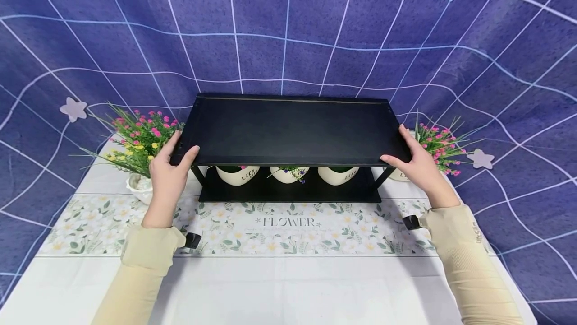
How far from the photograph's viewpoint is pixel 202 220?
507 mm

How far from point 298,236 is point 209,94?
1.405ft

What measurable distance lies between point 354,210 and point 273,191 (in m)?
0.223

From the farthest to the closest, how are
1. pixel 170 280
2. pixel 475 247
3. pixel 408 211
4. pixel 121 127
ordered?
pixel 408 211 > pixel 121 127 > pixel 170 280 > pixel 475 247

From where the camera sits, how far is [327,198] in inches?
22.39

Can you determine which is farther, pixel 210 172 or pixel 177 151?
pixel 210 172

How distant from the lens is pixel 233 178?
0.528m

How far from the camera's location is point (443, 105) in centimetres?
62.0

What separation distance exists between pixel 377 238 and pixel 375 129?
28.1cm

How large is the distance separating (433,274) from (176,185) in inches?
21.67

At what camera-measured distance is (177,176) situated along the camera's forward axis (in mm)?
356

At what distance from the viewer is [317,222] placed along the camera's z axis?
51.9 cm

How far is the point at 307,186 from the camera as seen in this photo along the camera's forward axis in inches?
23.57

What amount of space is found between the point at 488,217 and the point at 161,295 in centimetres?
73.8

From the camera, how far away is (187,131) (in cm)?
43.1

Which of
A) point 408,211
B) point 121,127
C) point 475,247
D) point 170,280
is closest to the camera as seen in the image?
point 475,247

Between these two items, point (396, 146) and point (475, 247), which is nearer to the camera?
point (475, 247)

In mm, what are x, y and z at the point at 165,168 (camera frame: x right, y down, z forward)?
(-211, 11, 352)

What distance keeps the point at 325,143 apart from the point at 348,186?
21.3 centimetres

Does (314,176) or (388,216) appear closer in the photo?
(388,216)

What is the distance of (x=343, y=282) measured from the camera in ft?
1.448

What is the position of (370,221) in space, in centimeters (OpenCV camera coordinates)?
(18.8, 16.1, 53.0)

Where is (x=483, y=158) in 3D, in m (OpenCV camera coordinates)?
(0.484, -0.011, 0.548)
